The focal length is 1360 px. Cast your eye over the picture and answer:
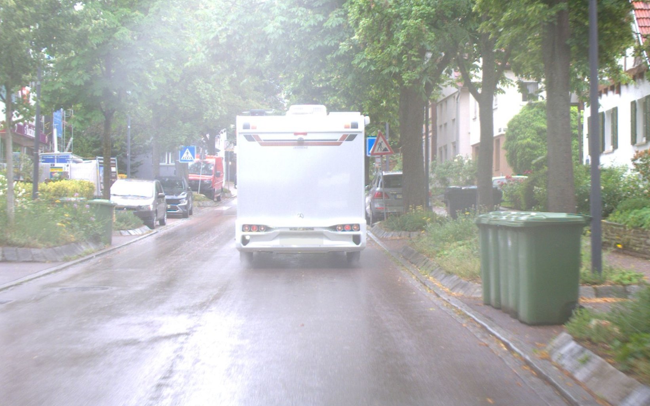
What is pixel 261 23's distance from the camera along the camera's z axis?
3421 cm

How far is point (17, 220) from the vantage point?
83.5ft

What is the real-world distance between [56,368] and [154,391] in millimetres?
1401

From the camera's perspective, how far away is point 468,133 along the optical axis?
6761 centimetres

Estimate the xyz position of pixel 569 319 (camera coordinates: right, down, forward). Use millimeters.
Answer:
(2335, 1107, 12941)

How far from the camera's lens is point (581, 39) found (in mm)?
17644

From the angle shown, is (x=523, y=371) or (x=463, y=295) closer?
(x=523, y=371)

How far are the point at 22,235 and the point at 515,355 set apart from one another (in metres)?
15.3

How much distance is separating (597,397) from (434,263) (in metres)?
13.5

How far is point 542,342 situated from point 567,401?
2747 millimetres

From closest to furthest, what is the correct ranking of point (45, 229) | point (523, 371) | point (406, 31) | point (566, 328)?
1. point (523, 371)
2. point (566, 328)
3. point (45, 229)
4. point (406, 31)

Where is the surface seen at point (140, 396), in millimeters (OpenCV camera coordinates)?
(-1306, 1357, 9583)

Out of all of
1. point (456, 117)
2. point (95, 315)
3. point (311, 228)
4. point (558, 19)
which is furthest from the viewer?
point (456, 117)

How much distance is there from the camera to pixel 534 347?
37.6ft

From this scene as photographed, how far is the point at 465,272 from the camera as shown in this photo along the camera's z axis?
1872 cm

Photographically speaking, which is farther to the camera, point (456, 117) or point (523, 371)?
point (456, 117)

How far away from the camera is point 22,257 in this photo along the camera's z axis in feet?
80.2

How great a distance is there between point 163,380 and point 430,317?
15.6 feet

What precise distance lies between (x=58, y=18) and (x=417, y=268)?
9416 millimetres

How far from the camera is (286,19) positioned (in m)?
33.0

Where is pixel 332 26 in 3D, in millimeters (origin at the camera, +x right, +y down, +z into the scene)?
(213, -4801, 37082)

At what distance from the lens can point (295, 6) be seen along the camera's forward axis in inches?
1294

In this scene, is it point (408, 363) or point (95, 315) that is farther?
point (95, 315)
